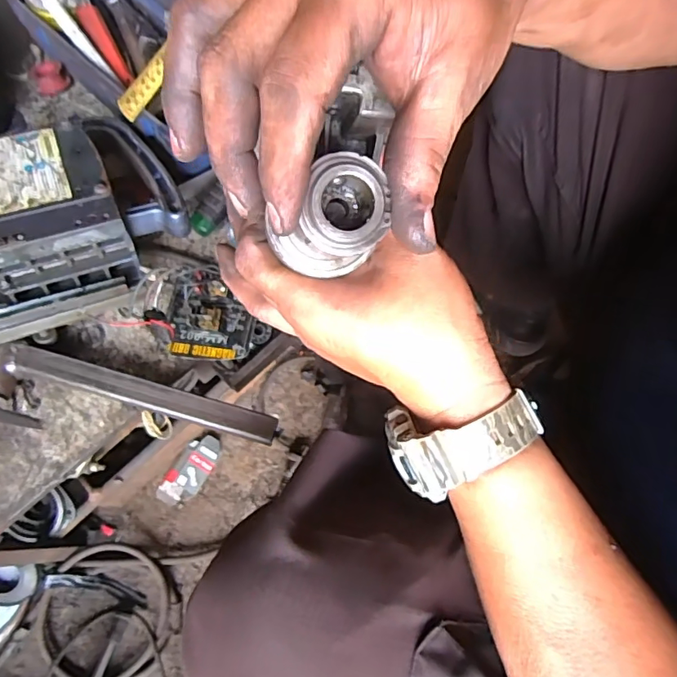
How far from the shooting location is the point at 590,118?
0.426 metres

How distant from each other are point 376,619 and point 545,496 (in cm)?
9.6

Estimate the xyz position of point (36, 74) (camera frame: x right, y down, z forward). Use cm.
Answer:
(-32.7, -28.5, 55.9)

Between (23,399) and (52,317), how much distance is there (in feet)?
0.278

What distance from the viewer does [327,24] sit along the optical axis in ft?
0.528

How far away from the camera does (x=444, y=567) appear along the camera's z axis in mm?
266

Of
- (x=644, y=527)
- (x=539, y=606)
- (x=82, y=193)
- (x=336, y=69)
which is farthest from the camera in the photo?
(x=82, y=193)

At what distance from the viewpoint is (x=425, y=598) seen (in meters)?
0.252

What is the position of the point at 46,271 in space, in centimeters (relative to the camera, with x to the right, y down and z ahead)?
(-23.8, -5.4, 41.7)

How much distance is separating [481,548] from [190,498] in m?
0.553

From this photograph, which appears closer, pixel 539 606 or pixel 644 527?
pixel 539 606

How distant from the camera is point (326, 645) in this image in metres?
0.228

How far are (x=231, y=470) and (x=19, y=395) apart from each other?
336mm

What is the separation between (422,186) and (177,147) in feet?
0.322

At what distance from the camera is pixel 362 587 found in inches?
9.59

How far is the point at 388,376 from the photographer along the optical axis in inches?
9.85

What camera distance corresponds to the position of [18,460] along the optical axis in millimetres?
431

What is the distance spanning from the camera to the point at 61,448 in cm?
43.7

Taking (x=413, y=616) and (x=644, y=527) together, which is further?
(x=644, y=527)

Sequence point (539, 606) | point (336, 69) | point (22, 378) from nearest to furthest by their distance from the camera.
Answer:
point (336, 69)
point (539, 606)
point (22, 378)

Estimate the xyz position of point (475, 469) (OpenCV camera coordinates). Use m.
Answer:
(0.063, 0.060, 0.238)

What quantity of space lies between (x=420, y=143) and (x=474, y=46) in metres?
0.036

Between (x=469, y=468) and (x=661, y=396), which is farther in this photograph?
(x=661, y=396)
